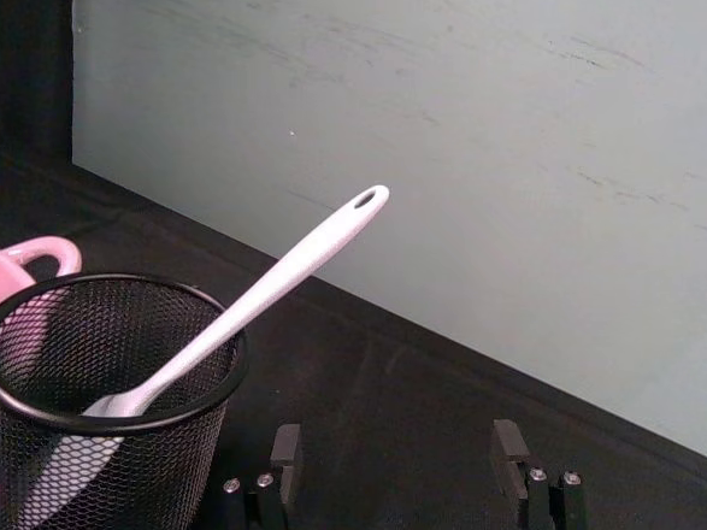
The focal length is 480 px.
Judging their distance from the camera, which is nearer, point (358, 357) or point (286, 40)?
point (358, 357)

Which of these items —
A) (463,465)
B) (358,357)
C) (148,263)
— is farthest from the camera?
(148,263)

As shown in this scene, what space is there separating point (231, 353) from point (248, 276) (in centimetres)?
22.3

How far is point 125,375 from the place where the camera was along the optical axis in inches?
8.76

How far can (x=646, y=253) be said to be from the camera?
0.632m

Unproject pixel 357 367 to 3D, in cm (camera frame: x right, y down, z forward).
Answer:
(0.3, 7.7, 35.7)

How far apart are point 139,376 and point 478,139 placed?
0.552 metres

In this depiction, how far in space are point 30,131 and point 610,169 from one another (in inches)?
35.85

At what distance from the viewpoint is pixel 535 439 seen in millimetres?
345

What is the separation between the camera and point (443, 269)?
0.733m

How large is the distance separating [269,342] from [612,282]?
52.8 centimetres

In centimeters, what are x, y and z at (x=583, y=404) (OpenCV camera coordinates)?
(19.2, 11.6, 38.9)

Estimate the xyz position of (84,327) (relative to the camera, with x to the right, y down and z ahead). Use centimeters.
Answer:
(-11.5, 2.7, 20.5)

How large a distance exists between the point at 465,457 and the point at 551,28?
523mm

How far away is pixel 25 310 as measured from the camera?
182 mm

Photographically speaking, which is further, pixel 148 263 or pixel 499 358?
pixel 499 358

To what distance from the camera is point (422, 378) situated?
36.6 cm

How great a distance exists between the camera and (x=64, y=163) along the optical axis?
1.605 ft

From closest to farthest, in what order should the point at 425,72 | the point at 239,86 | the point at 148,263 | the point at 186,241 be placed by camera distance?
the point at 148,263
the point at 186,241
the point at 425,72
the point at 239,86

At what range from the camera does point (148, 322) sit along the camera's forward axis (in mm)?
212

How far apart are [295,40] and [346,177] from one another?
0.208m

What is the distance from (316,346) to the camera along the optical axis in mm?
363

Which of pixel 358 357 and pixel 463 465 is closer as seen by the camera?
pixel 463 465
